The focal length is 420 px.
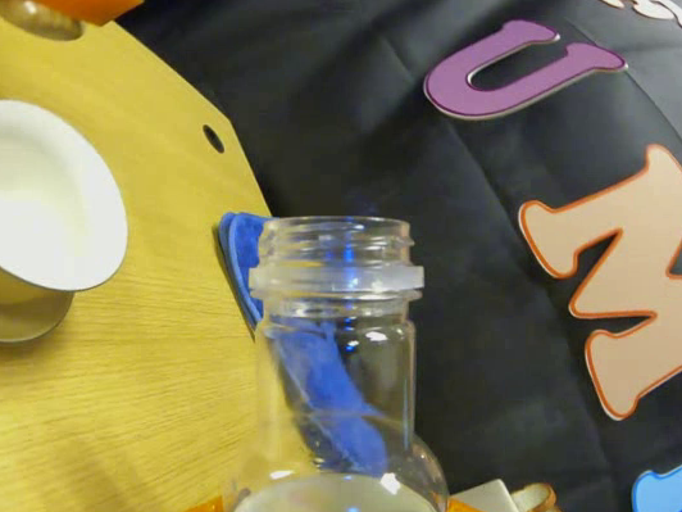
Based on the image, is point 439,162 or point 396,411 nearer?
point 396,411

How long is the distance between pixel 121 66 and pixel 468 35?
606 millimetres

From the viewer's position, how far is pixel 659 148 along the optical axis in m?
0.526

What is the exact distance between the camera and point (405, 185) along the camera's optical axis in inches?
25.00

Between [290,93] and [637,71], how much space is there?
0.694m

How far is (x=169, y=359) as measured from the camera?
9.80 inches

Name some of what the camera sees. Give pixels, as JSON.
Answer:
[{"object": "water bottle", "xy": [336, 449]}, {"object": "teacup", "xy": [23, 199]}]

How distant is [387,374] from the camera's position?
9.2 centimetres

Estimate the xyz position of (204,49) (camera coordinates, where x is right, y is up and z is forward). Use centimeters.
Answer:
(-32.2, 58.3, 84.8)

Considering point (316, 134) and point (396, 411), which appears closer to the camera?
point (396, 411)

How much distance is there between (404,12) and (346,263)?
88.6 centimetres

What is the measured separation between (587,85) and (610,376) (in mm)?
560

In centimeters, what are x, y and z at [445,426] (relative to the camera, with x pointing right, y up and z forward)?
(15.1, -27.0, 52.3)

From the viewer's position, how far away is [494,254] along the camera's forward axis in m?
0.567

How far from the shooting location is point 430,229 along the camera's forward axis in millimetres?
606

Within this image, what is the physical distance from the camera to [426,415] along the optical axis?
21.12 inches

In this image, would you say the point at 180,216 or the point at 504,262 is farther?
the point at 504,262

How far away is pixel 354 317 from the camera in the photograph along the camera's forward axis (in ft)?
0.292
